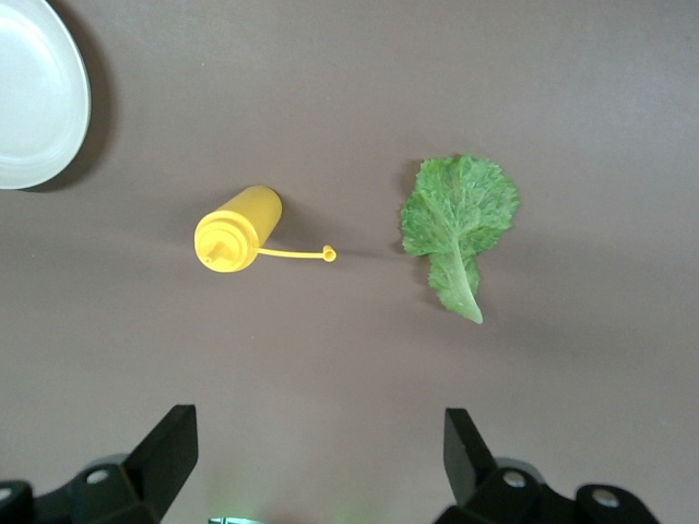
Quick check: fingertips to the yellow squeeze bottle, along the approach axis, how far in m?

About 0.145 m, forward only.

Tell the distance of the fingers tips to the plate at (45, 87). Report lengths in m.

I estimate 0.439 m.

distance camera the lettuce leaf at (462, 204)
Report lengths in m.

Around 0.425 m.

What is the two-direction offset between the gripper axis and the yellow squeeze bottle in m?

0.073 m to the left and 0.064 m up to line up with the yellow squeeze bottle.

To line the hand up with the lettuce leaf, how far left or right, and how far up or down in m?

Roughly 0.124 m to the right and 0.088 m up.

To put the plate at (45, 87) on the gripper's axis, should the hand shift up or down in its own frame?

For pointing at the plate at (45, 87), the required vertical shift in the tool frame is up.

